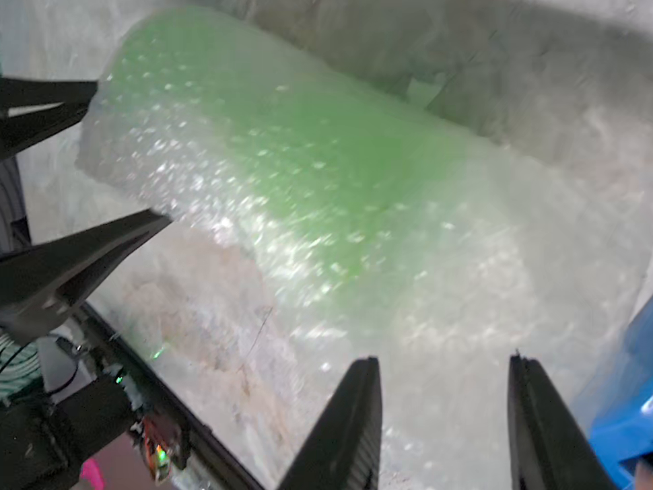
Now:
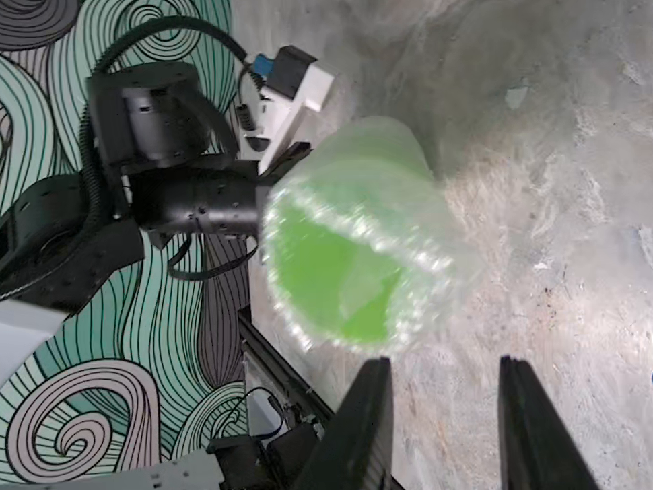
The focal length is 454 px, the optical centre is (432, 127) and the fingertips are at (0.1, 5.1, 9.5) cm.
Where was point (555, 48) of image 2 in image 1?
[492, 47]
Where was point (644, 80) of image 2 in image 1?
[611, 136]
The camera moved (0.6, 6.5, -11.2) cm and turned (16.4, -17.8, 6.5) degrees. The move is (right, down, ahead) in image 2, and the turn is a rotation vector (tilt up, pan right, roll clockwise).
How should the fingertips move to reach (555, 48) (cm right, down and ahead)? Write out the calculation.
In image 1: (492, 47)
Lens distortion: small
Without the rotation = (492, 47) rotated by (-16.4, 17.8, -6.5) degrees = (643, 162)
Shift in y = 162 - 48 = 114 px
Pixels from centre = 162 - 127 = 35 px
Depth = (focal length * move down - pixels from centre * move ahead) / shift = (454 * 6.5 - 35 * (-11.2)) / 114 = (2951 - (-392)) / 114 = 3343 / 114 = 29.3 cm
Right of the camera: about 7.9 cm
Down from the camera: about -4.8 cm
From the fingertips = (right, down, depth) - fingertips = (7.9, -4.8, 29.3) - (0.1, 5.1, 9.5) = (7.8, -9.9, 19.8) cm
Between the fingers? no
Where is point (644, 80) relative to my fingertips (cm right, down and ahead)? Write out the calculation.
In image 1: (611, 136)
Lens distortion: small
Without the rotation = (611, 136) rotated by (-16.4, 17.8, -6.5) degrees = (827, 252)
Shift in x = 827 - 644 = 183 px
Pixels from centre = 827 - 432 = 395 px
Depth = (focal length * move right - pixels from centre * move ahead) / shift = (454 * 0.6 - 395 * (-11.2)) / 183 = (272.4 - (-4424)) / 183 = 4696.4 / 183 = 25.7 cm
Right of the camera: about 11.9 cm
Down from the camera: about -2.5 cm
From the fingertips = (right, down, depth) - fingertips = (11.9, -2.5, 25.7) - (0.1, 5.1, 9.5) = (11.8, -7.6, 16.2) cm
Between the fingers? no
